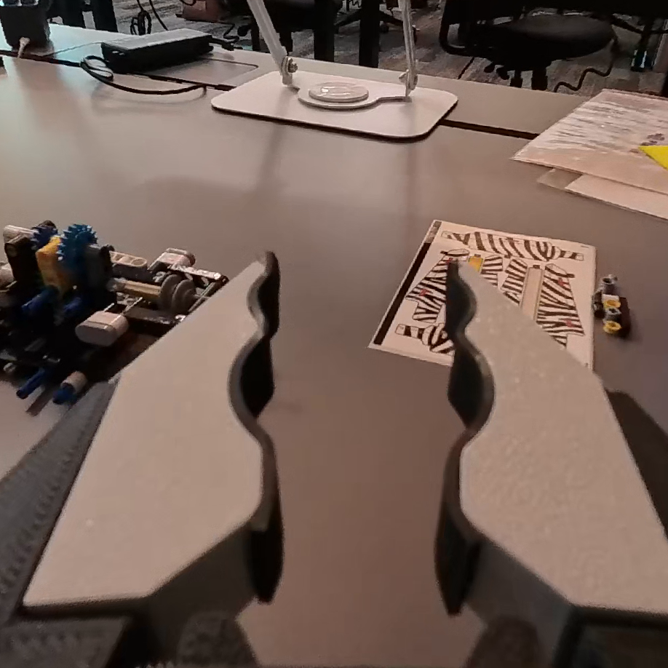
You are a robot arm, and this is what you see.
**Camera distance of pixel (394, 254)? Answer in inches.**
Its depth is about 14.2 in.

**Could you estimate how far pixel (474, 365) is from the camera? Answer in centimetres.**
10.0 cm or so.

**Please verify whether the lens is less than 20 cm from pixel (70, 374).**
nope

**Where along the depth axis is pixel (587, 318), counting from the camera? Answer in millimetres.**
It's about 305 mm away.

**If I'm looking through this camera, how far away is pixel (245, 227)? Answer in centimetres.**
Roughly 38.4 cm.

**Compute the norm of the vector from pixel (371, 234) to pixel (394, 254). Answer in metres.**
Estimated: 0.027 m.

